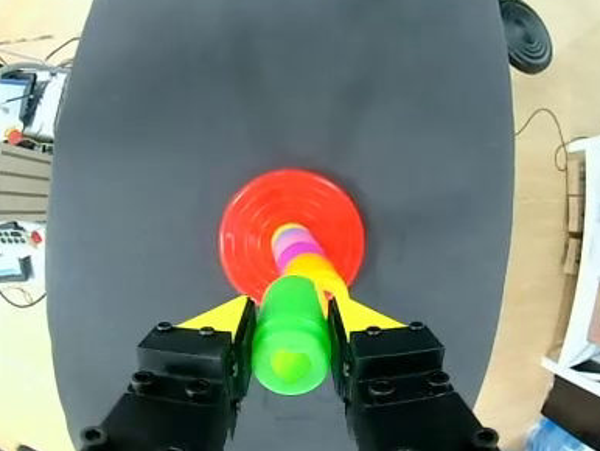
Quick one: how much further out is point x=554, y=314 than point x=184, y=178, in m?
Answer:
0.807 m
How far is the green cylinder near x=288, y=352 located from point x=103, y=297, in m?
Answer:
0.400 m
Report the depth value at the green cylinder near x=288, y=352. Answer in m.
Answer:
0.096 m
How far apart are point x=86, y=408 and point x=308, y=173 in real space, point to point, in m?
Answer:
0.516 m
Could you work out the distance between point x=223, y=47 and point x=150, y=321, in m?
Answer:
0.374 m
